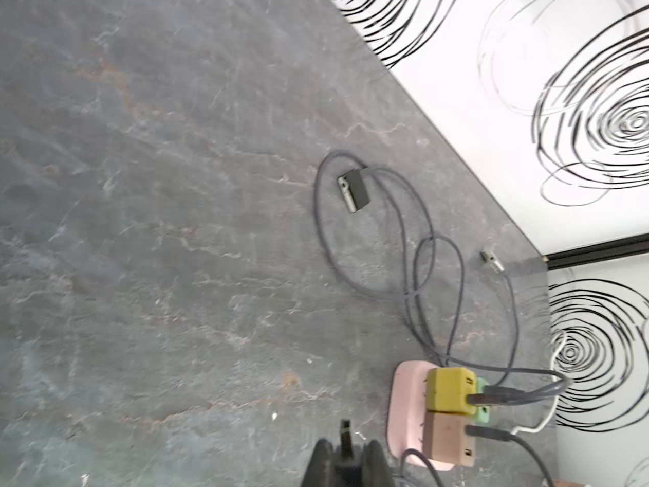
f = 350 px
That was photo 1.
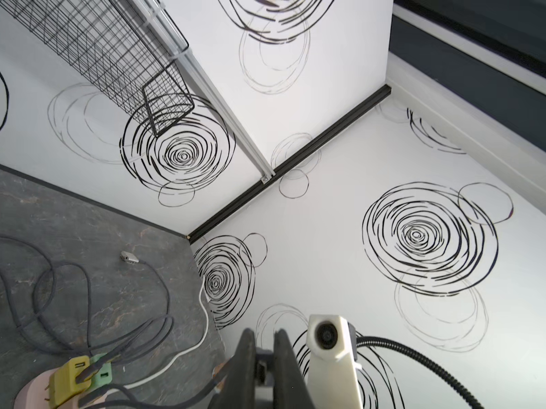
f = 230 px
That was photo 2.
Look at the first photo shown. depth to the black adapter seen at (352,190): 38.2 cm
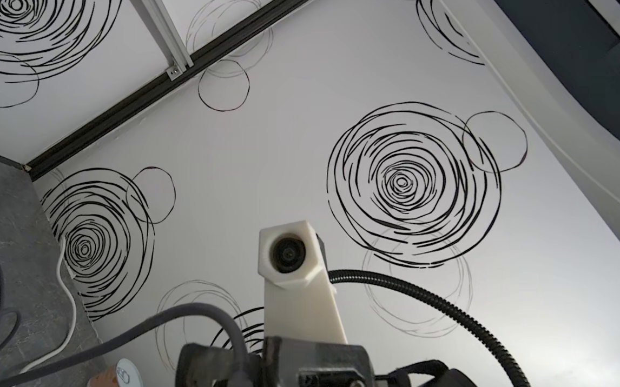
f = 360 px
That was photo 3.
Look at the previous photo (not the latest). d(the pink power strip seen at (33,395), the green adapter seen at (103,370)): 7.5 cm
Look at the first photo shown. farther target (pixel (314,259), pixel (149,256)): Pixel (314,259)
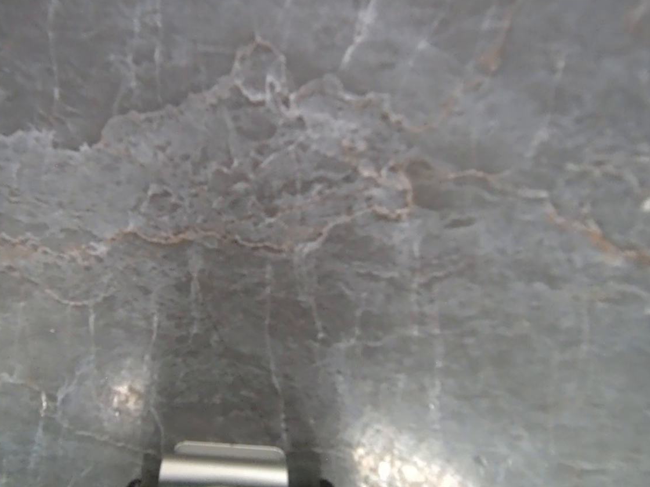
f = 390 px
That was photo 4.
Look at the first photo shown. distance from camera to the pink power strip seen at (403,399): 35.1 cm
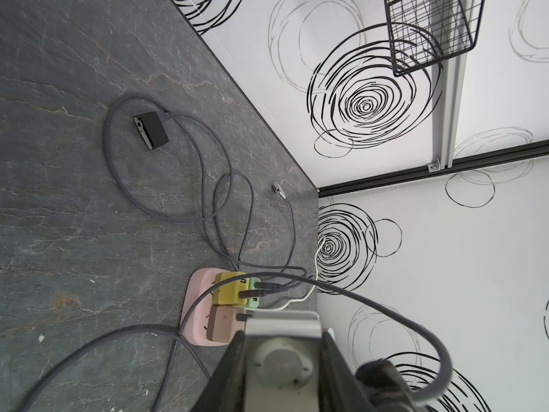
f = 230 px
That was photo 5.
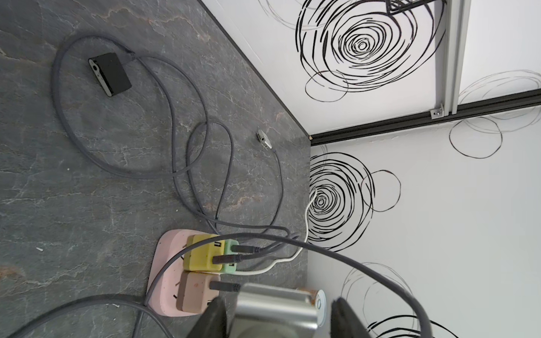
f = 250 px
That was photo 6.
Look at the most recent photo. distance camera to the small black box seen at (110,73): 29.5 cm
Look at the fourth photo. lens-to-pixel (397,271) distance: 9.1 cm
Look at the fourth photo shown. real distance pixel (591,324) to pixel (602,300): 0.5 cm
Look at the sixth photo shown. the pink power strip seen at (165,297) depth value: 30.7 cm
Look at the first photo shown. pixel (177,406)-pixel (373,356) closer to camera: Pixel (177,406)
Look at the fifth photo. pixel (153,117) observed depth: 31.2 cm
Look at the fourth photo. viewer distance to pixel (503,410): 10.0 cm
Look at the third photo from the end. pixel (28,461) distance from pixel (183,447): 4.1 cm
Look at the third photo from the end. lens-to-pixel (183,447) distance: 8.4 cm
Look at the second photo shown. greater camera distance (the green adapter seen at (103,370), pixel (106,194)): Pixel (106,194)
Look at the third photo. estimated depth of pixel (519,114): 82.0 cm
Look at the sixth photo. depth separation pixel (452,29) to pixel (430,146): 26.2 cm
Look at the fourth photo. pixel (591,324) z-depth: 10.1 cm
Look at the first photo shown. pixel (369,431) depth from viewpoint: 33.8 cm
